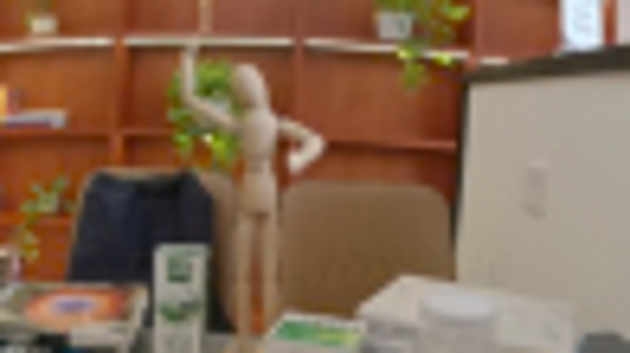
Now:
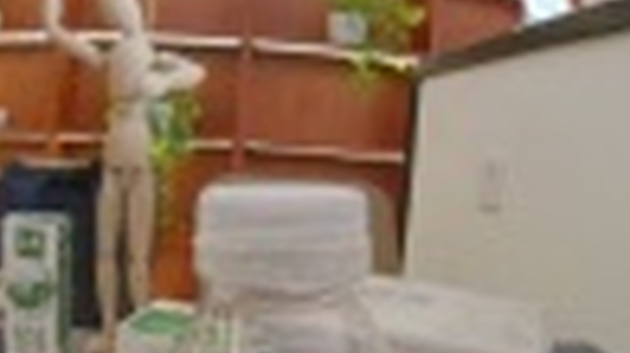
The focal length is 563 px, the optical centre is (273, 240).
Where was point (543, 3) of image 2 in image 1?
[579, 27]
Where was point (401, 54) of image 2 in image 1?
[446, 48]
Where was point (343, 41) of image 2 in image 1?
[390, 38]
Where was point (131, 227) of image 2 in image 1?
[262, 256]
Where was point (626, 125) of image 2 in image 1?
out of view
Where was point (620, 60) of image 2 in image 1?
out of view
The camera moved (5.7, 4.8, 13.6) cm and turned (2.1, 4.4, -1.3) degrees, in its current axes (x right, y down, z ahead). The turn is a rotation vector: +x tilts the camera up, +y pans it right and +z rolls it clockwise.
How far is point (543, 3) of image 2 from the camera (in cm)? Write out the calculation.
In image 1: (579, 27)
Lens distortion: too large to triangulate
Estimated depth: about 81.9 cm
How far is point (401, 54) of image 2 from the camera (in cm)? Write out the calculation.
In image 1: (446, 48)
Lens distortion: too large to triangulate
Estimated depth: about 234.3 cm
